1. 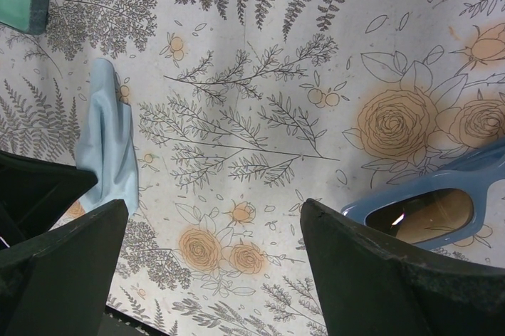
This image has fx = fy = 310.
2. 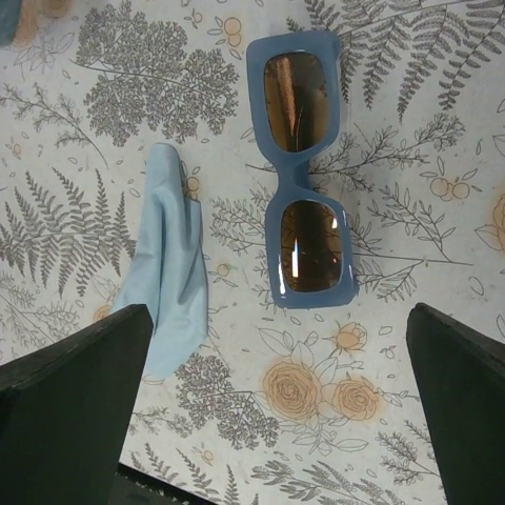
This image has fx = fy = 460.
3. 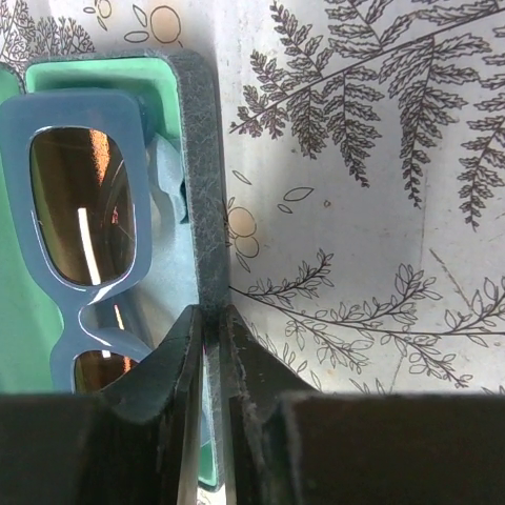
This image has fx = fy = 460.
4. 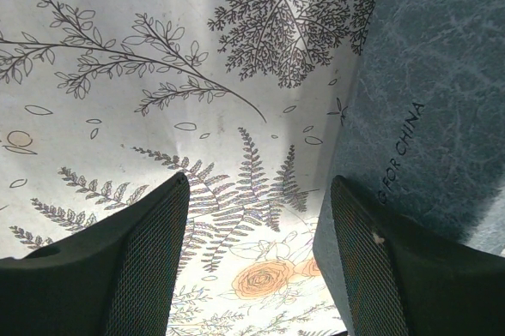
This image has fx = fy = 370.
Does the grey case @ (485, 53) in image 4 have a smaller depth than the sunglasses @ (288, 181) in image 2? yes
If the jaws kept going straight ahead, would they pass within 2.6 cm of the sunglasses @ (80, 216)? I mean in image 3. no
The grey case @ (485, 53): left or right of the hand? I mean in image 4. right
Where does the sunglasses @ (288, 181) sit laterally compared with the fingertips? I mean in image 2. right 0.6 cm
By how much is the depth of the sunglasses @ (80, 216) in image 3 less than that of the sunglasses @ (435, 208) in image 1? 2.7 cm
